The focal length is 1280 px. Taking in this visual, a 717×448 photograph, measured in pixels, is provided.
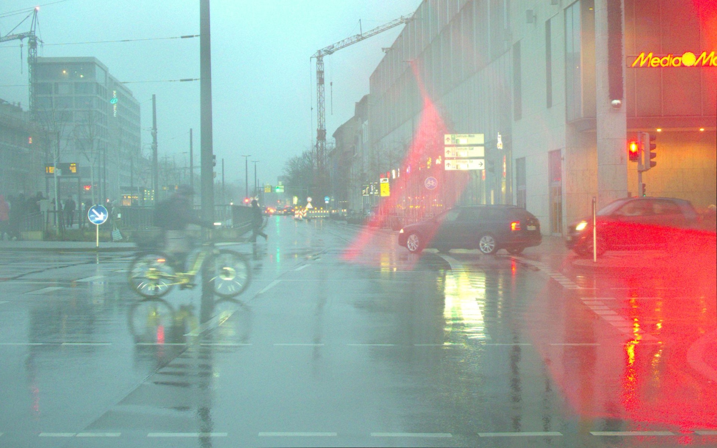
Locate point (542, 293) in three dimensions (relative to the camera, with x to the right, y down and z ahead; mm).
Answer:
(8237, 3253, 56507)

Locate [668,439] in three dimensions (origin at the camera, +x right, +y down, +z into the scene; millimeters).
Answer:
(1977, 1383, 8102)

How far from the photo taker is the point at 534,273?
56515 mm

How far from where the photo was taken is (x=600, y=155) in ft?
167

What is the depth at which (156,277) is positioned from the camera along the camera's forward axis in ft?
61.4

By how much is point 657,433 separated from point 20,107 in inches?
1303

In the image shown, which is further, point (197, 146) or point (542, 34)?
point (542, 34)

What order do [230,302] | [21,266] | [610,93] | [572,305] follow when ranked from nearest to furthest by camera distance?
[230,302] → [21,266] → [610,93] → [572,305]

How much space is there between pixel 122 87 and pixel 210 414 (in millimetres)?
31437

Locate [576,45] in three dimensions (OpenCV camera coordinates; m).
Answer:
(8.75, -6.86, 50.83)

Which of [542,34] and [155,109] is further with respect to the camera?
[542,34]

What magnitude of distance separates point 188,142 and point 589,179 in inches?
721

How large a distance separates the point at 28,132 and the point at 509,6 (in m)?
24.7

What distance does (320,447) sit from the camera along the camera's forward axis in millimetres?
7798

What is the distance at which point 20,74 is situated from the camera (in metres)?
38.5

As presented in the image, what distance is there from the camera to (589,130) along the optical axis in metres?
51.0

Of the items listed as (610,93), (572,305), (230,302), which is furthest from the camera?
(572,305)

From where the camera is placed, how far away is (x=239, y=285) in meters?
18.8

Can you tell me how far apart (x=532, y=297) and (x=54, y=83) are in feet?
75.5

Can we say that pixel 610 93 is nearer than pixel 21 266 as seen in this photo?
No

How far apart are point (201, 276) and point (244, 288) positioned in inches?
25.7

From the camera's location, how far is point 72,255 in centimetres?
3923

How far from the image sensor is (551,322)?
56262 mm
